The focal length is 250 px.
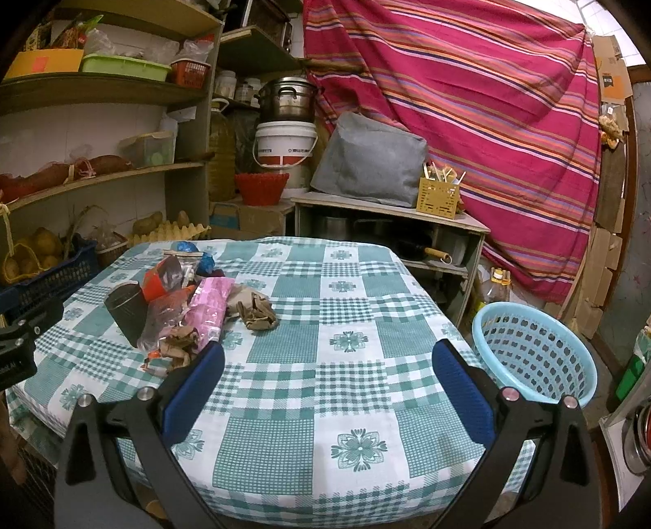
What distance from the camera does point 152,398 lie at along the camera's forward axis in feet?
0.191

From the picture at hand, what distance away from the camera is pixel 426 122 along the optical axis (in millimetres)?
999

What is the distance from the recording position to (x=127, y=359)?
0.736 ft

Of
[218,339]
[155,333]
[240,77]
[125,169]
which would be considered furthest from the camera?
[240,77]

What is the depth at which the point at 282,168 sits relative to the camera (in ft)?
3.526

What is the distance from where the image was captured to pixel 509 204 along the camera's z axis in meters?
1.002

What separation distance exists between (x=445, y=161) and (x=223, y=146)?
1031mm

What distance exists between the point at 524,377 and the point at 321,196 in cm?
92.3

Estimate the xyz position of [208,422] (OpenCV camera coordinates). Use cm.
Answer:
(-10.8, 14.5, 17.9)

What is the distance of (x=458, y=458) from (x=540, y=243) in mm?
1411

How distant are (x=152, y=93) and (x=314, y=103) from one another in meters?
0.745

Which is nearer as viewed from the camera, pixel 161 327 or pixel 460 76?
pixel 161 327

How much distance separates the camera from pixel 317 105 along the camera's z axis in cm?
115.6

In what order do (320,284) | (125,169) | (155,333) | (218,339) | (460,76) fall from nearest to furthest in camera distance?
1. (155,333)
2. (218,339)
3. (320,284)
4. (125,169)
5. (460,76)

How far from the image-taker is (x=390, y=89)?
3.268ft

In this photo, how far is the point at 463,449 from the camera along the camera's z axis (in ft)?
0.511

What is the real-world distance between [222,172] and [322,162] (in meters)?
0.454

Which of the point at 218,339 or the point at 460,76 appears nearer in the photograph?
the point at 218,339

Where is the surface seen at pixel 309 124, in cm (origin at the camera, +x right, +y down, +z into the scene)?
(-7.5, -65.6, 104.7)

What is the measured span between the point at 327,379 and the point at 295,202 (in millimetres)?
817

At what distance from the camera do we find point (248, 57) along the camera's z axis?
0.886 m

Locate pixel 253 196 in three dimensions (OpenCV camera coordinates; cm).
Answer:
(-28.4, -26.6, 94.2)

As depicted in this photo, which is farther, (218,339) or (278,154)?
(278,154)
